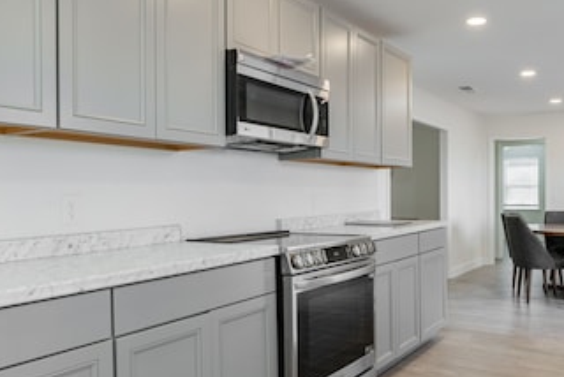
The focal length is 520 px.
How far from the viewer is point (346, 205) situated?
4.15 m

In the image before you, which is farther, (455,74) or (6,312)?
(455,74)

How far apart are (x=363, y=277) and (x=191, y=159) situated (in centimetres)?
111

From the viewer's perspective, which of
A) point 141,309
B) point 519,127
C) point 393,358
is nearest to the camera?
point 141,309

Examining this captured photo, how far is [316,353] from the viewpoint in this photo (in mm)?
2499

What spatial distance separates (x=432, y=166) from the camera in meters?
7.02

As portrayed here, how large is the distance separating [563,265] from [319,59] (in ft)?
11.8

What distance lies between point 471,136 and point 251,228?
17.4 ft

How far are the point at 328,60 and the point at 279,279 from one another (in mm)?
1521

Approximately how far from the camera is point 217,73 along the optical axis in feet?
8.37

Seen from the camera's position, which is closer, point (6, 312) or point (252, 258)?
point (6, 312)

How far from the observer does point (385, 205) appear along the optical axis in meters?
4.84

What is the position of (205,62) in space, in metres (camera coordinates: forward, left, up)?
(2.49, 0.33, 0.57)

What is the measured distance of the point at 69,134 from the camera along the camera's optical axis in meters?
2.19

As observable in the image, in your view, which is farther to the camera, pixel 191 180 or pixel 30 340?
pixel 191 180

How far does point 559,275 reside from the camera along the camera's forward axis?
5.78 meters

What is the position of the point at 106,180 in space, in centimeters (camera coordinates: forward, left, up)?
(247, 74, 3)

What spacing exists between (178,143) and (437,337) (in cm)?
270

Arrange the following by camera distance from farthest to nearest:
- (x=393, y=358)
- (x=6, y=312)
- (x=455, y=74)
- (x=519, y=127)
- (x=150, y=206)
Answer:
(x=519, y=127) > (x=455, y=74) > (x=393, y=358) > (x=150, y=206) > (x=6, y=312)

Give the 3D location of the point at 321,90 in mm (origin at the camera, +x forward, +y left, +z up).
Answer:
(3079, -246, 571)

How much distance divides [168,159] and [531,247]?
3.88m

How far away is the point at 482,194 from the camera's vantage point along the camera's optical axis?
25.6 ft

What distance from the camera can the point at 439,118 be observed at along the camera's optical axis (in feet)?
21.1
